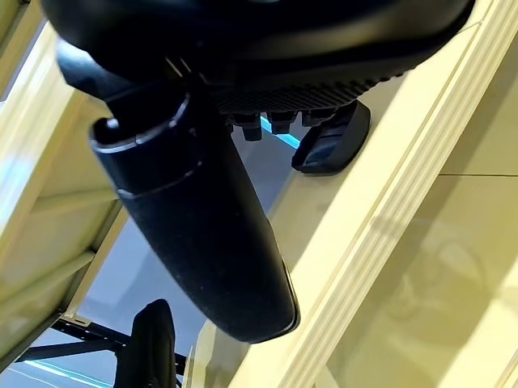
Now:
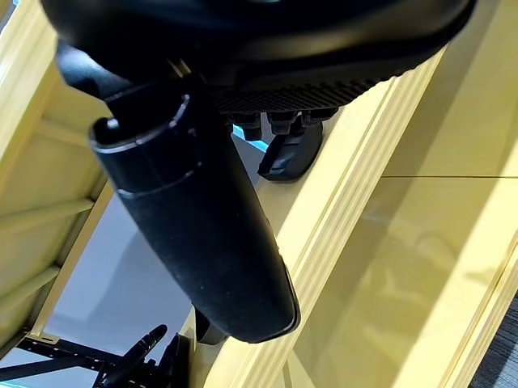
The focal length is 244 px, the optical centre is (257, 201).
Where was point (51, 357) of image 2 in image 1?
[82, 339]
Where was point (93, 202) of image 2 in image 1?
hidden
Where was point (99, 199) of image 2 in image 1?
hidden
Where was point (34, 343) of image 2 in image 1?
[67, 324]
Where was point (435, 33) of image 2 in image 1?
on the gripper
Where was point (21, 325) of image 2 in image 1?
[56, 306]
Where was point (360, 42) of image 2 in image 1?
on the gripper
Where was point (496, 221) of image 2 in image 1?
out of view
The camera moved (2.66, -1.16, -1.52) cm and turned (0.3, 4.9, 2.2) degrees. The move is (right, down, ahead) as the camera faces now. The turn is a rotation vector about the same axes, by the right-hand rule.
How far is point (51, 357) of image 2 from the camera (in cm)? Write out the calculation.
Match in image 1: (82, 339)
Lens distortion: small
Corrected for the turn = (82, 339) rotated by (-0.3, -4.9, -2.2) degrees = (54, 358)
Disparity in x = 54 - 51 = 3 px, too small to triangulate
Estimated depth ≈ 73.7 cm
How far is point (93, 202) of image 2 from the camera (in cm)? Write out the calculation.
Match in image 1: hidden, so can't triangulate
Estimated depth ≈ 68.3 cm
